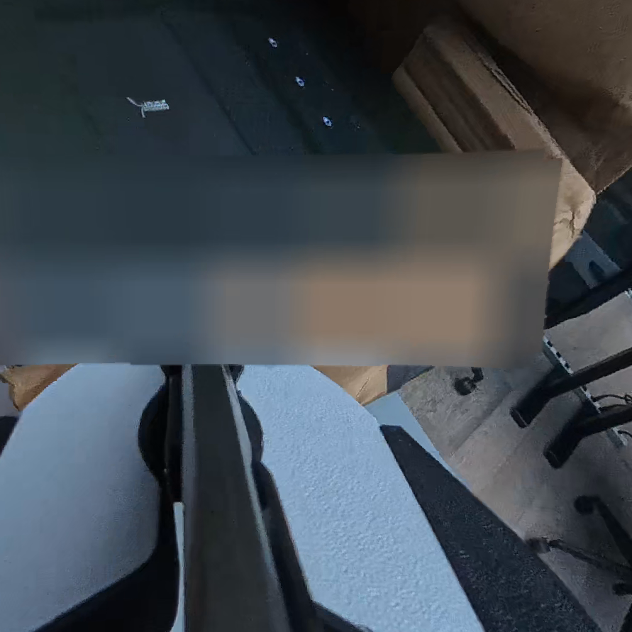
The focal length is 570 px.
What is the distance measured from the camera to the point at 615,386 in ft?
10.51

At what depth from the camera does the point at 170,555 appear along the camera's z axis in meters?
0.07

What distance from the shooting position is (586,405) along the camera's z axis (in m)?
2.86

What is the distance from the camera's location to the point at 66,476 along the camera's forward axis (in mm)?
75

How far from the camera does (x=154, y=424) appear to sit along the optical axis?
0.09m
